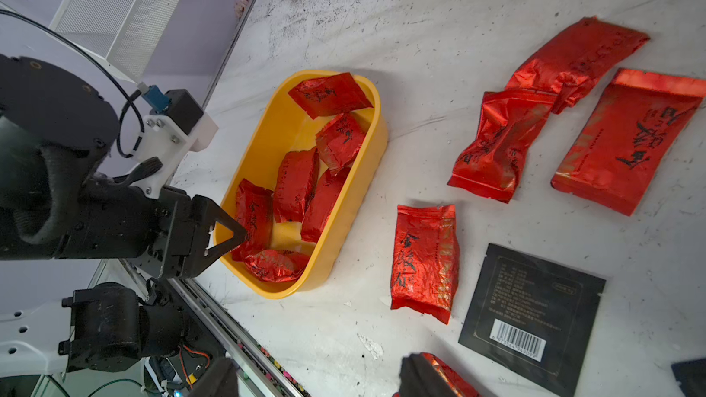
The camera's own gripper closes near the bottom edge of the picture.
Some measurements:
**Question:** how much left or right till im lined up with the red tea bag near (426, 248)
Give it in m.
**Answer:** right: 0.101

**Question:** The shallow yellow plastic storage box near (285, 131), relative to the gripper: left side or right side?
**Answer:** left

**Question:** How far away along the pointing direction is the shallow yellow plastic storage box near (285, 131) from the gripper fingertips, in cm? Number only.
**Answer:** 34.3

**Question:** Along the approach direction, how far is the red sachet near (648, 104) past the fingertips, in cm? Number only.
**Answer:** 17.2

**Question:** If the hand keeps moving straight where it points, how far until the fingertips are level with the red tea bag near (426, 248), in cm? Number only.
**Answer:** 16.4

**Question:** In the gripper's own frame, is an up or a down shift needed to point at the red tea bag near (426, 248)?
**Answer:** down

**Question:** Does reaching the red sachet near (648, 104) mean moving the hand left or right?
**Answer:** right

